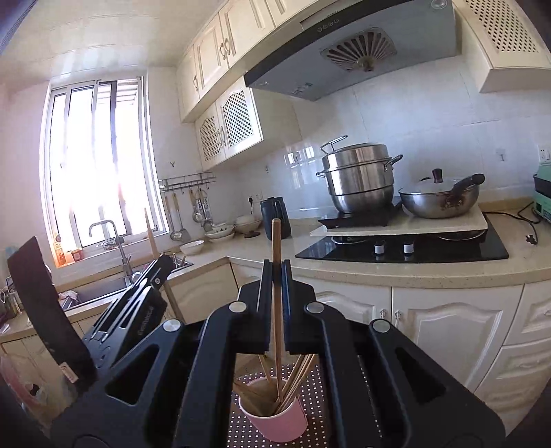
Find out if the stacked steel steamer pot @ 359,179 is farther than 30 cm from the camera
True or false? True
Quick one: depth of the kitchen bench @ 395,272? Around 48.8 cm.
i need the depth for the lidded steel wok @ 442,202 The lidded steel wok @ 442,202 sits about 47.2 cm away.
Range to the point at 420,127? Depth: 77.0 cm.
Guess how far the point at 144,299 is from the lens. It's about 10.7 cm away.
